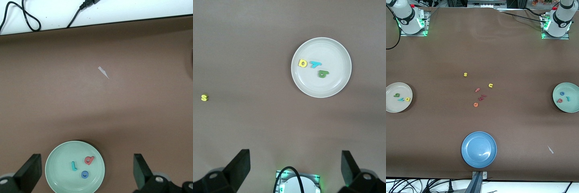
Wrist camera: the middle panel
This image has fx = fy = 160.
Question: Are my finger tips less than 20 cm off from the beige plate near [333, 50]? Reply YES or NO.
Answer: NO

